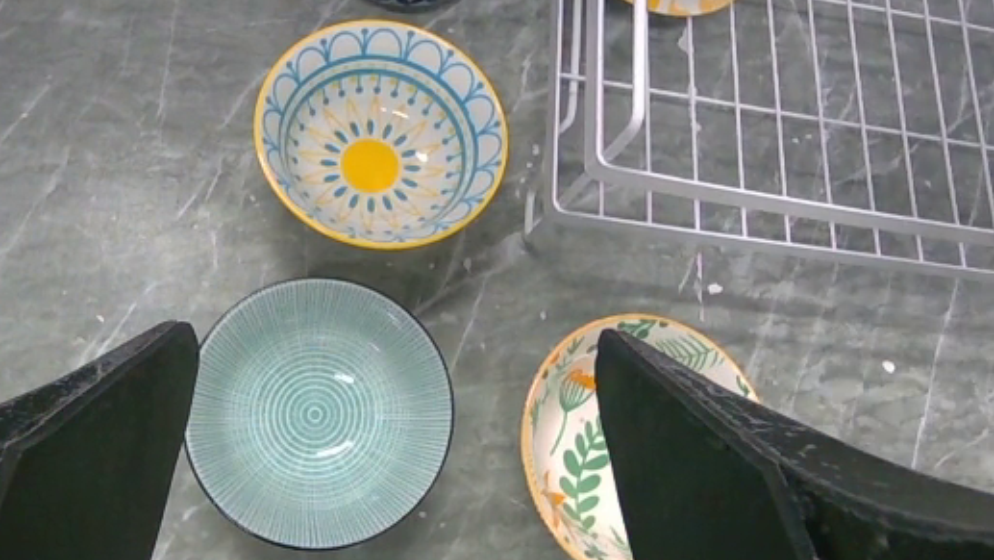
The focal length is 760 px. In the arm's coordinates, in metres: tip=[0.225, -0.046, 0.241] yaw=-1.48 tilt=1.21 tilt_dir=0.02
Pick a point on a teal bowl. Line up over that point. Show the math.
Teal bowl: at (318, 435)
Spot straight below the gripper: (323, 439)
Error right in the picture: about -0.003 m
Error up in the picture: about 0.002 m
Picture right, in the arm's axes = (cos(yaw), sin(yaw)) = (cos(-1.48), sin(-1.48)) = (0.091, -0.996)
Picture up, in the arm's axes = (-sin(yaw), cos(yaw)) = (0.996, 0.091)
Move = error right * picture right + error up * picture up = -0.003 * (0.091, -0.996) + 0.002 * (0.996, 0.091) = (0.002, 0.003) m
Target = tip + move = (0.225, -0.046) + (0.002, 0.003) = (0.227, -0.043) m
Length of the move = sqrt(0.002^2 + 0.003^2) = 0.004 m
Lined up already (within 0.02 m)? 0.004 < 0.02, so yes
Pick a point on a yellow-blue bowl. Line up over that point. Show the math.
Yellow-blue bowl: at (377, 131)
Spot straight below the gripper: (323, 439)
Error right in the picture: about 0.022 m
Error up in the picture: about 0.165 m
Picture right, in the arm's axes = (cos(yaw), sin(yaw)) = (cos(-1.48), sin(-1.48)) = (0.091, -0.996)
Picture up, in the arm's axes = (-sin(yaw), cos(yaw)) = (0.996, 0.091)
Move = error right * picture right + error up * picture up = 0.022 * (0.091, -0.996) + 0.165 * (0.996, 0.091) = (0.166, -0.007) m
Target = tip + move = (0.225, -0.046) + (0.166, -0.007) = (0.391, -0.053) m
Length of the move = sqrt(0.166^2 + (-0.007)^2) = 0.166 m
Lined up already (within 0.02 m)? 0.166 >= 0.02, so no
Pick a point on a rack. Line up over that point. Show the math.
Rack: at (741, 126)
Spot straight below the gripper: (323, 439)
Error right in the picture: about 0.250 m
Error up in the picture: about 0.196 m
Picture right, in the arm's axes = (cos(yaw), sin(yaw)) = (cos(-1.48), sin(-1.48)) = (0.091, -0.996)
Picture up, in the arm's axes = (-sin(yaw), cos(yaw)) = (0.996, 0.091)
Move = error right * picture right + error up * picture up = 0.250 * (0.091, -0.996) + 0.196 * (0.996, 0.091) = (0.218, -0.231) m
Target = tip + move = (0.225, -0.046) + (0.218, -0.231) = (0.443, -0.277) m
Length of the move = sqrt(0.218^2 + (-0.231)^2) = 0.318 m
Lined up already (within 0.02 m)? 0.318 >= 0.02, so no
